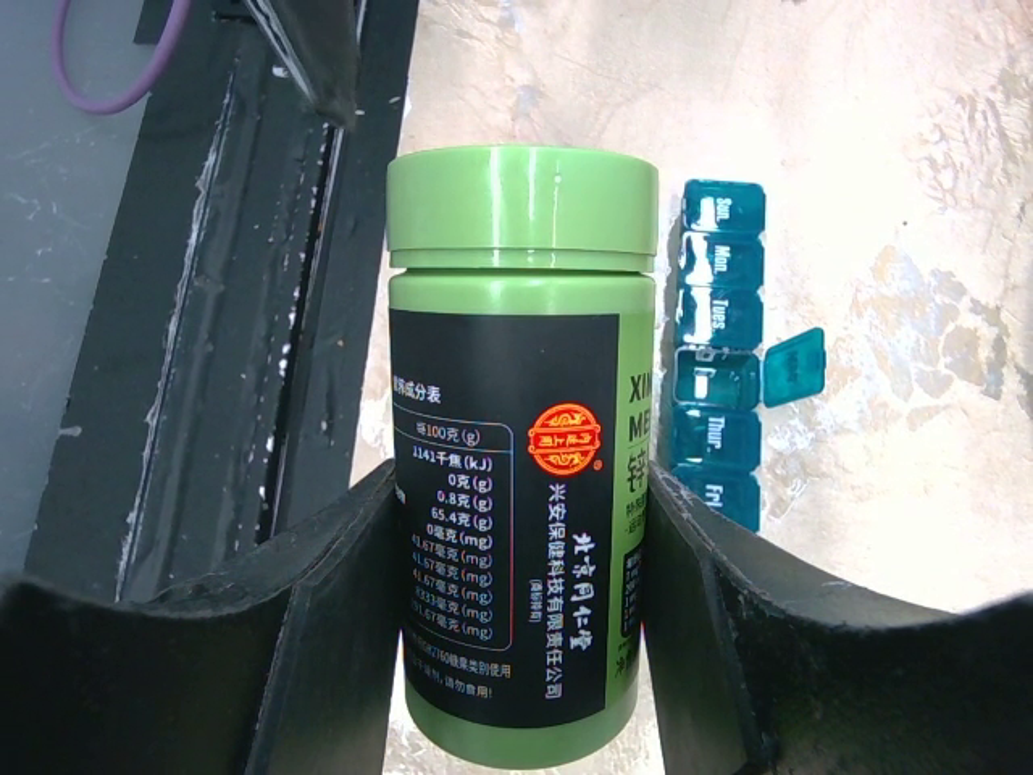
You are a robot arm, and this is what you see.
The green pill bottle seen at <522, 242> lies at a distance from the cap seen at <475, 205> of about 0.4in.
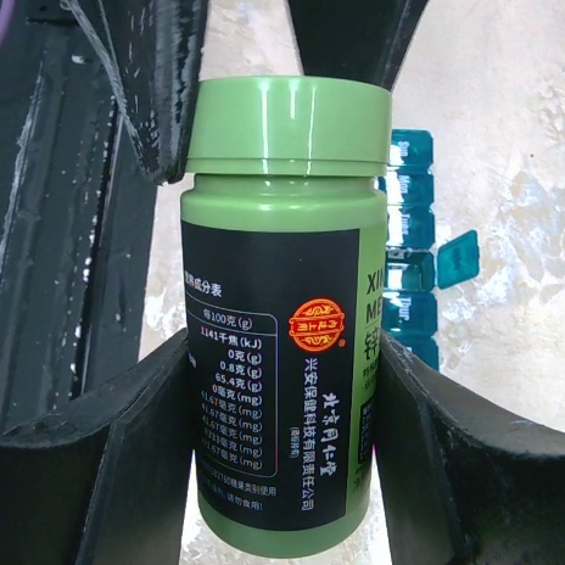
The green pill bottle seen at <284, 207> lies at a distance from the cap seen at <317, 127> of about 0.6in.
